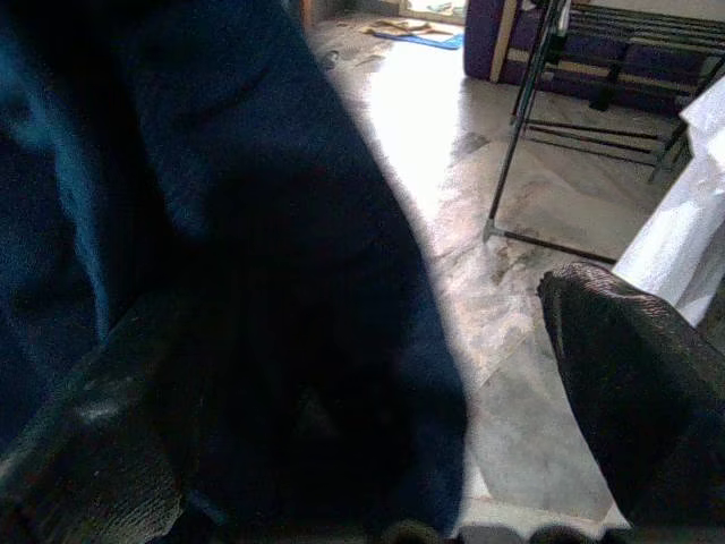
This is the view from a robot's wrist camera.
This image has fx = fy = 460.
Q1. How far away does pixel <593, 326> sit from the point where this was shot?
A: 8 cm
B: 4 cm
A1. A: 8 cm

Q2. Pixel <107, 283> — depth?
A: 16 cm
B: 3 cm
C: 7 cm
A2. C: 7 cm

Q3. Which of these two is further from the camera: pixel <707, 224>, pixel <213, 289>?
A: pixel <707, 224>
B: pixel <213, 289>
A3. A: pixel <707, 224>

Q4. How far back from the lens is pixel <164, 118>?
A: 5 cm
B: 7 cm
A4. B: 7 cm

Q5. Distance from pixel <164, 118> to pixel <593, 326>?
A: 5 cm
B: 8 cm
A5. B: 8 cm

